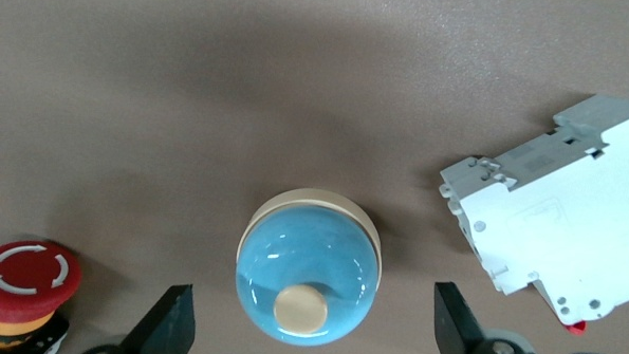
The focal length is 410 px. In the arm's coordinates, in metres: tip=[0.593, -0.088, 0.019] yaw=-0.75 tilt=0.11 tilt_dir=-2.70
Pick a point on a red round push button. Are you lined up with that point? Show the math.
Red round push button: at (40, 275)
Where the gripper would land: (313, 291)
Gap right in the picture ≈ -0.117 m
Gap up in the picture ≈ 0.003 m
Picture right, in the arm's axes = (cos(yaw), sin(yaw)) = (cos(-0.75), sin(-0.75)) = (0.732, -0.682)
Picture up, in the arm's axes = (-sin(yaw), cos(yaw)) = (0.682, 0.732)
Move = gap right * picture right + gap up * picture up = -0.117 * (0.732, -0.682) + 0.003 * (0.682, 0.732) = (-0.084, 0.082) m
Target = tip + move = (0.593, -0.088) + (-0.084, 0.082) = (0.509, -0.006) m
Distance to move = sqrt((-0.084)^2 + 0.082^2) = 0.117 m
Lined up (within 0.02 m)? 0.117 >= 0.02, so no
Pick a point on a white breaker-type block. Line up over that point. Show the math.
White breaker-type block: at (562, 215)
Where the gripper would land: (313, 291)
Gap right in the picture ≈ 0.090 m
Gap up in the picture ≈ 0.037 m
Picture right, in the arm's axes = (cos(yaw), sin(yaw)) = (cos(-0.75), sin(-0.75)) = (0.732, -0.682)
Picture up, in the arm's axes = (-sin(yaw), cos(yaw)) = (0.682, 0.732)
Move = gap right * picture right + gap up * picture up = 0.090 * (0.732, -0.682) + 0.037 * (0.682, 0.732) = (0.091, -0.034) m
Target = tip + move = (0.593, -0.088) + (0.091, -0.034) = (0.684, -0.122) m
Distance to move = sqrt(0.091^2 + (-0.034)^2) = 0.097 m
Lined up before the move (within 0.02 m)? 0.097 >= 0.02, so no
